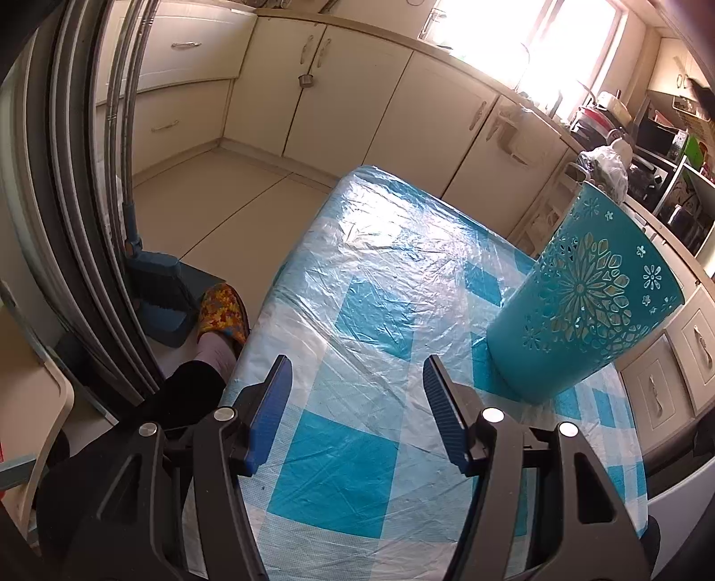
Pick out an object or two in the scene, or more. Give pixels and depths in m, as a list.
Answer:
- teal perforated utensil holder (586, 295): 0.130 m
- blue-and-white checked table (367, 277): 0.215 m
- blue dustpan (170, 309): 0.471 m

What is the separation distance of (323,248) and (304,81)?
1.08 meters

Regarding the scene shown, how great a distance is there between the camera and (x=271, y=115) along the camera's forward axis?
1.02 m

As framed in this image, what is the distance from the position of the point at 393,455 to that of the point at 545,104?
73.22 inches

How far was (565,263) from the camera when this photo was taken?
14.8 centimetres

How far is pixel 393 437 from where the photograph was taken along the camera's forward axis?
5.26 inches

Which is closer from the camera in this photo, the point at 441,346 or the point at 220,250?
the point at 441,346

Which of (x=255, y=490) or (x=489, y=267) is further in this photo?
(x=489, y=267)

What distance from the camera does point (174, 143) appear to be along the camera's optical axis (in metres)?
0.85

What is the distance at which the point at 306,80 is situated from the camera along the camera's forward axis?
87.7 cm

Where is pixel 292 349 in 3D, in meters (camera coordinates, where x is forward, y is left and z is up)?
(0.149, 0.035, -0.033)

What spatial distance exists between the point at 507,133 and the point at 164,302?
3.885 feet

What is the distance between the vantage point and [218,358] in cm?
42.5

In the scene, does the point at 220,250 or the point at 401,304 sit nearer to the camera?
the point at 401,304

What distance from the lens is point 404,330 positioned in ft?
0.63

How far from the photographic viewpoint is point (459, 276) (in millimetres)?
272

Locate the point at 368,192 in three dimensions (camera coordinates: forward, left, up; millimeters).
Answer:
(316, -15, 118)

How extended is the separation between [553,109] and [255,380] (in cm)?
176.4
